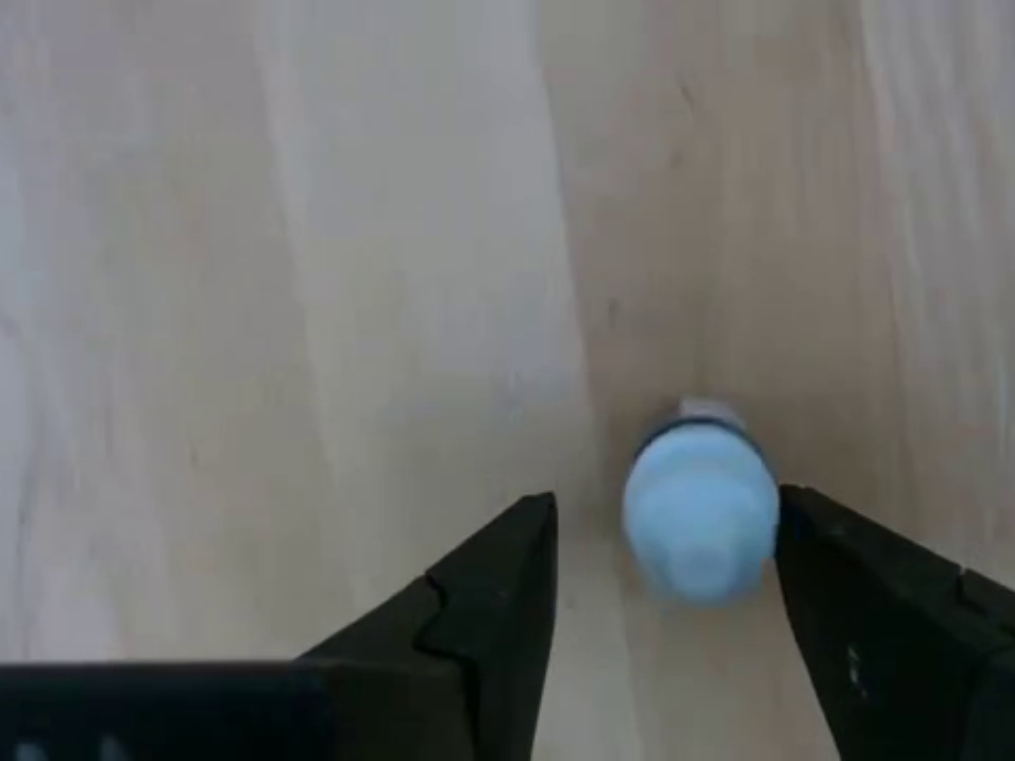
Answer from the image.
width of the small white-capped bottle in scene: 1.9 centimeters
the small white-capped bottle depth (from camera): 8.0 centimeters
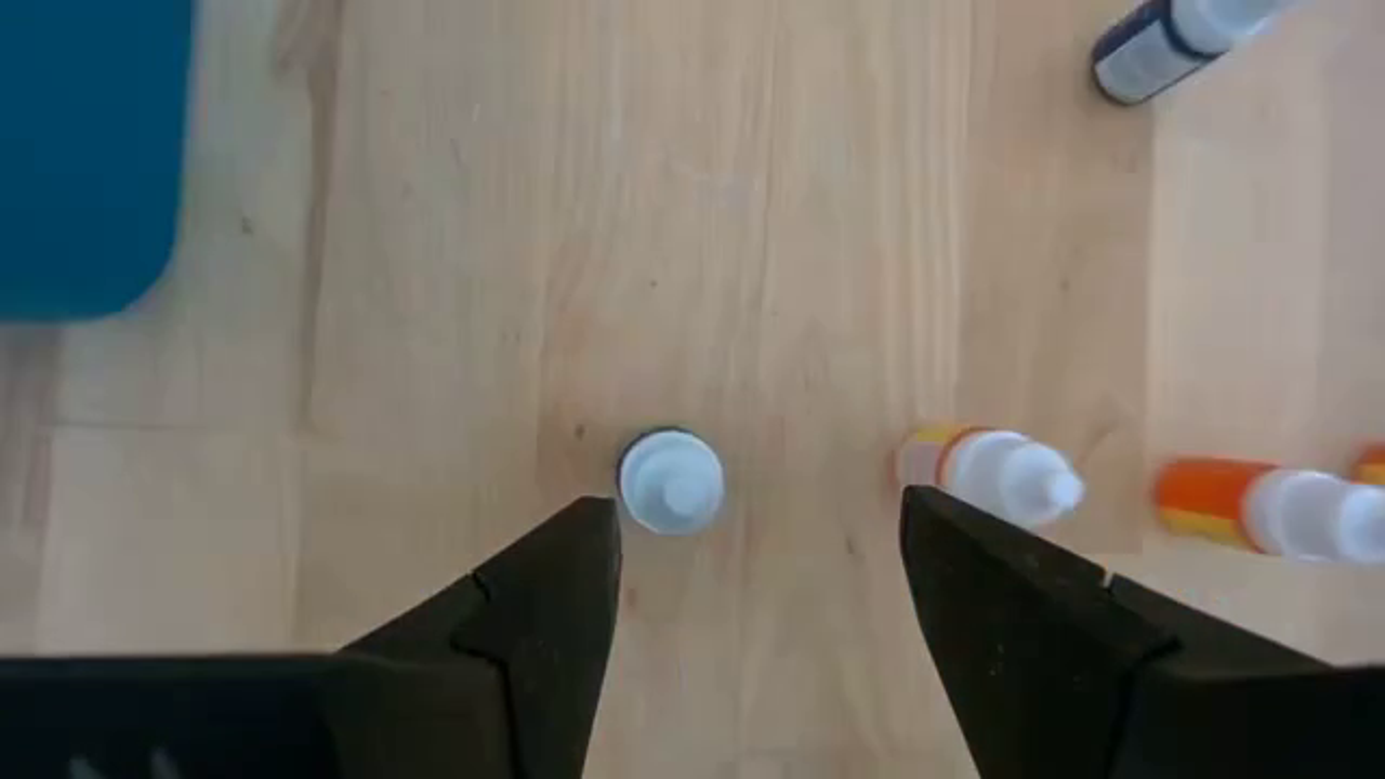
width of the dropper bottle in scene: 2.1 centimeters
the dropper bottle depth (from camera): 13.3 centimeters
